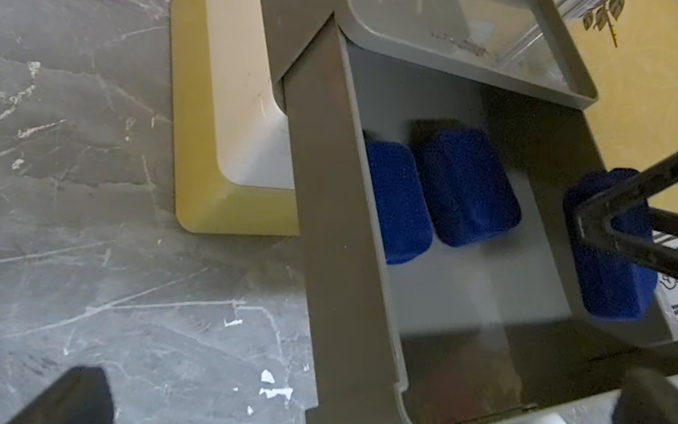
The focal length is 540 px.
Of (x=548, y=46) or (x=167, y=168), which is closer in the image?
(x=548, y=46)

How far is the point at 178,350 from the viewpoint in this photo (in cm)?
35.7

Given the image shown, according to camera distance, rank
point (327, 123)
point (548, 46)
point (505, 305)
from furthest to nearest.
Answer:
point (548, 46) → point (505, 305) → point (327, 123)

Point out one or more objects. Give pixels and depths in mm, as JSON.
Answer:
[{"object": "open grey drawer", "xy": [332, 264], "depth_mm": 226}]

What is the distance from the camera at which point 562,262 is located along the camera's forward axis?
35.4cm

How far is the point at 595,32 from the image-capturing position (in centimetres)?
85.8

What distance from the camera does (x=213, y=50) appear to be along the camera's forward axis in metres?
0.350

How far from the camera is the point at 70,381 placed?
0.102 metres

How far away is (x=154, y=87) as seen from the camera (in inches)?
16.18

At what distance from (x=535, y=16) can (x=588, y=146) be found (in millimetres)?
90

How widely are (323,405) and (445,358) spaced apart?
0.244 ft

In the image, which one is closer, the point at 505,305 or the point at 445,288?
the point at 445,288

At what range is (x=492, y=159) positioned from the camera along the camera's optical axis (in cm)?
31.5

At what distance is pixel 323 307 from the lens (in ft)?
0.753

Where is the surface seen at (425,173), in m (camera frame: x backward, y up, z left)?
(-0.299, 0.022, -0.048)

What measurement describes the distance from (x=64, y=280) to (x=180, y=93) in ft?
0.463

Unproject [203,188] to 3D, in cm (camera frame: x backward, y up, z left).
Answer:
(-34.7, 1.7, 8.5)

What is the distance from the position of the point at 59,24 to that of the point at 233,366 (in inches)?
10.23
